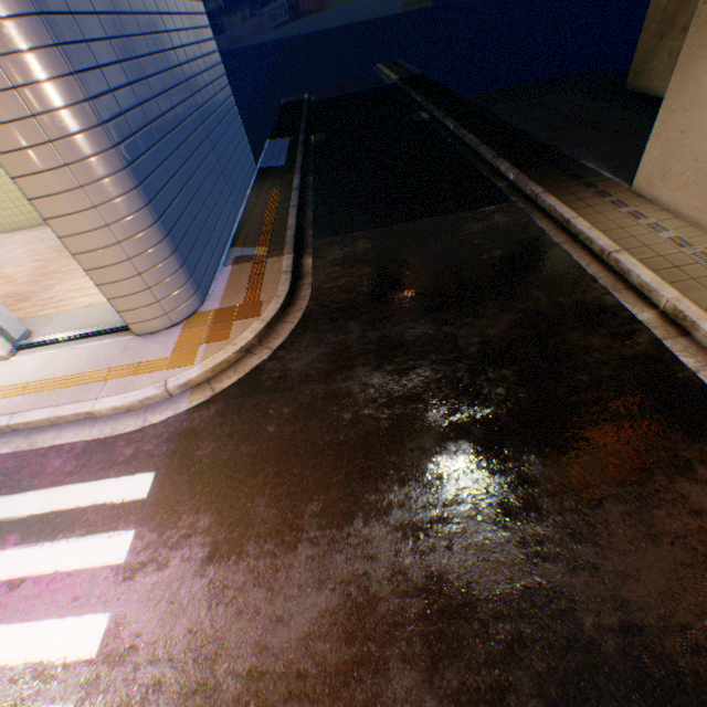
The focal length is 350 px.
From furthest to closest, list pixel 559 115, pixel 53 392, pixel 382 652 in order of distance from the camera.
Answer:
pixel 559 115, pixel 53 392, pixel 382 652

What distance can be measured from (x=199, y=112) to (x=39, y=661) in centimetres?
1005

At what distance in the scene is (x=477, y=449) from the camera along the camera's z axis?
4.13 meters

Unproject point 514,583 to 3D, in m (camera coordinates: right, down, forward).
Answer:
(1.44, 2.07, 3.17)

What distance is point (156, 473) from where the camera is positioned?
4.62 metres

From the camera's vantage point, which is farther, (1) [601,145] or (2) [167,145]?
(1) [601,145]

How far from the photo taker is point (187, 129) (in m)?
7.54

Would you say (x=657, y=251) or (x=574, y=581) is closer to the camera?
(x=574, y=581)

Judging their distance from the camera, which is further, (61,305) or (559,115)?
(559,115)

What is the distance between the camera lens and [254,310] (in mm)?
6523

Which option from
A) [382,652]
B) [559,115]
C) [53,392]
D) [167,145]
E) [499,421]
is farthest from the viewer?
[559,115]

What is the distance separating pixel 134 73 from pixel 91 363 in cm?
492

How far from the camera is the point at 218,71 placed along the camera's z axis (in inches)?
411

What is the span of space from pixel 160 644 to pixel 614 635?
3.93 m

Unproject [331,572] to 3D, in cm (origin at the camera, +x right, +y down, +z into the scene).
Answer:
(-21, 215, 347)

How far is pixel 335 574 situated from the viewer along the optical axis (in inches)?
136

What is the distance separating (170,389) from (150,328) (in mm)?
1655

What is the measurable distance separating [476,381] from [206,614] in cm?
402

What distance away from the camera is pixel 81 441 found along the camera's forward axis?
5234mm

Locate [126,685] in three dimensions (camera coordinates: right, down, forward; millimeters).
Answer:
(-1996, 2918, 3107)

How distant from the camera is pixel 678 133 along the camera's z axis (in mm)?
6191

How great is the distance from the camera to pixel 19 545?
13.8ft

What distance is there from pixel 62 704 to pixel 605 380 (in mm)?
6527
